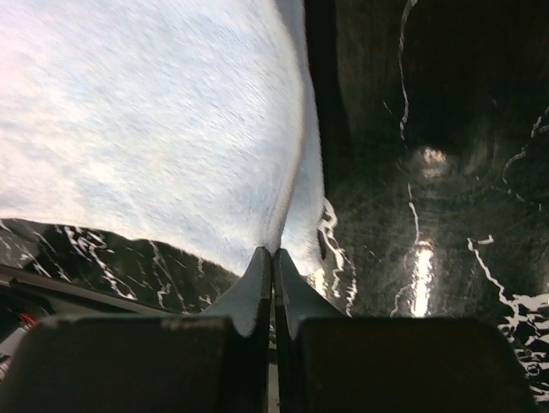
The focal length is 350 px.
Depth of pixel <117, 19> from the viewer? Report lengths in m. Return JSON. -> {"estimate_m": 0.162}
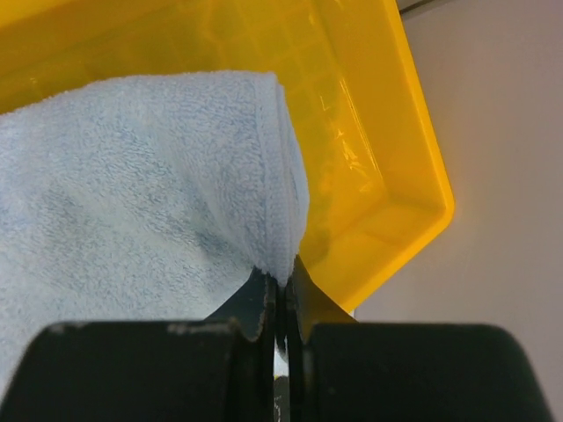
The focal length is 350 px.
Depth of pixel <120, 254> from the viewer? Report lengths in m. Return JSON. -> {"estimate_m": 0.153}
